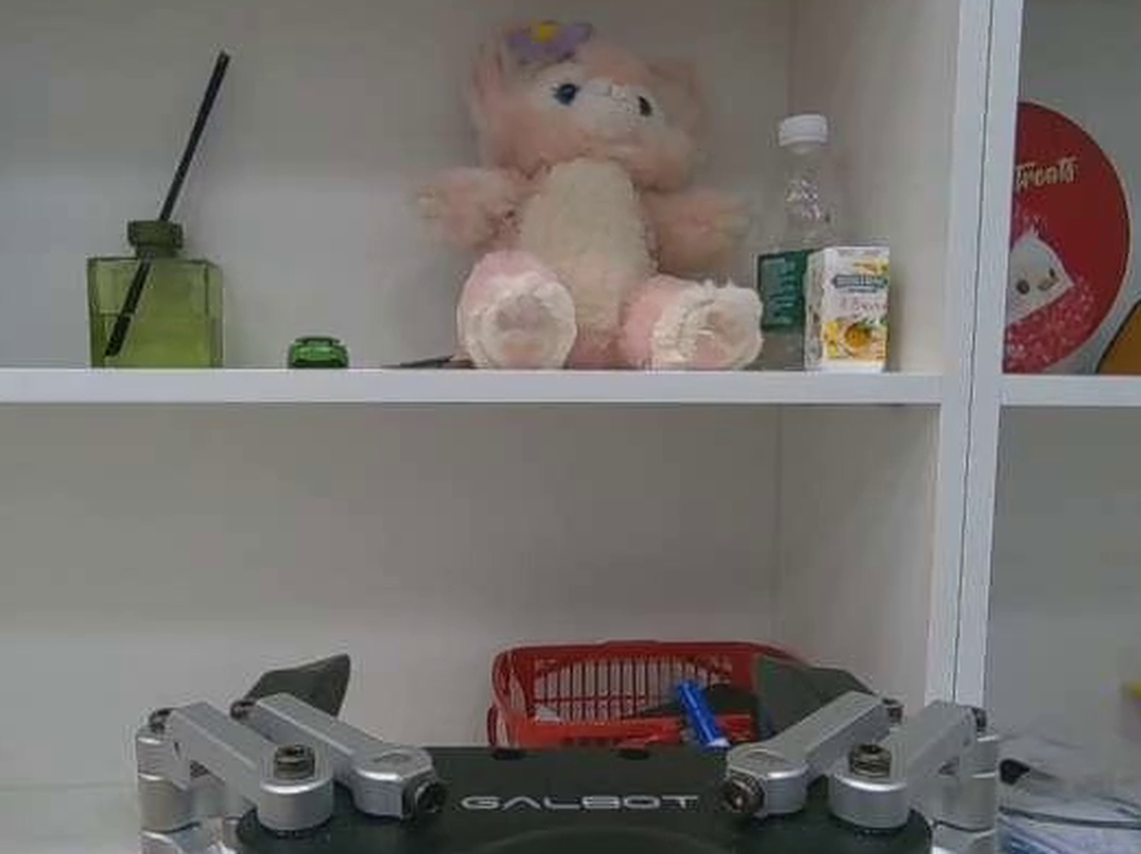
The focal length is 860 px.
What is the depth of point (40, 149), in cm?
67.2
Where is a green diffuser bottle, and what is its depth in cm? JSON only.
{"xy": [151, 300], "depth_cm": 65.9}
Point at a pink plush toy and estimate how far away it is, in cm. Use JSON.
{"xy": [595, 234], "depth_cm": 59.5}
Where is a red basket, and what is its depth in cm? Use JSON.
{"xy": [560, 693], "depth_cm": 74.2}
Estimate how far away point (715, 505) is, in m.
0.751
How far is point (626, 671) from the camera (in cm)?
74.9
